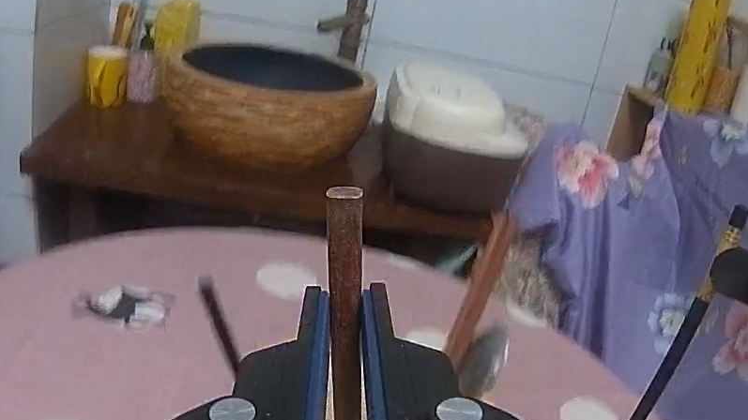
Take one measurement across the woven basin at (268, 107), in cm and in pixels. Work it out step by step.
Actual size ~ 36.2 cm
Opposite edges: (162, 104), (373, 110)
Size in pixels = sqrt((373 - 162)**2 + (110 - 104)**2) = 211 px
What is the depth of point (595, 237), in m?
0.91
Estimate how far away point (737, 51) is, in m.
1.10
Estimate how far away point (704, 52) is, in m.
1.12
